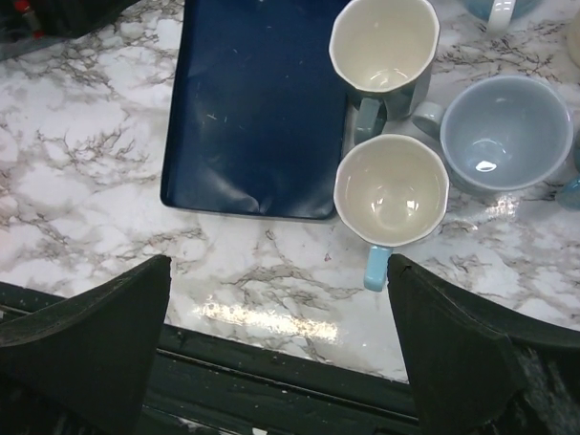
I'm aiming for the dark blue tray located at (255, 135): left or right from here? Confirmed: left.
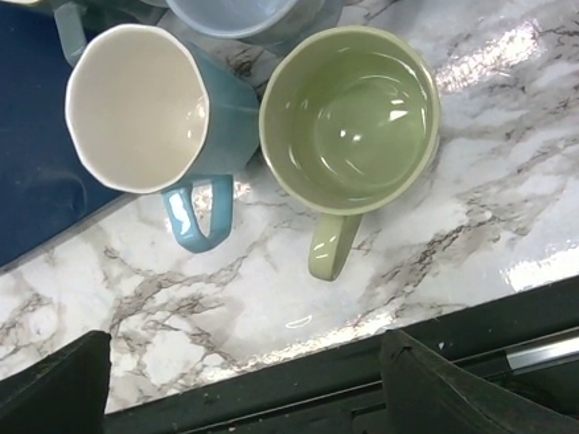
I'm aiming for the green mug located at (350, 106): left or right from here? Confirmed: right.
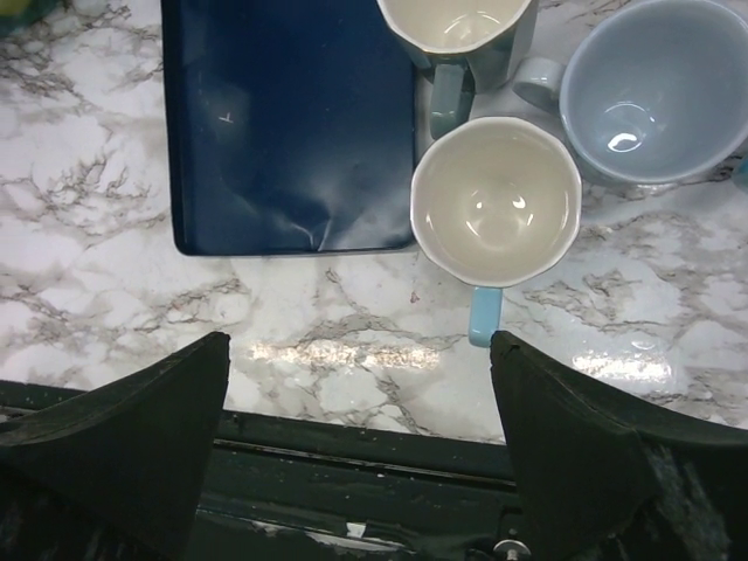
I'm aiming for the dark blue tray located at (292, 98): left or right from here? Confirmed: left.
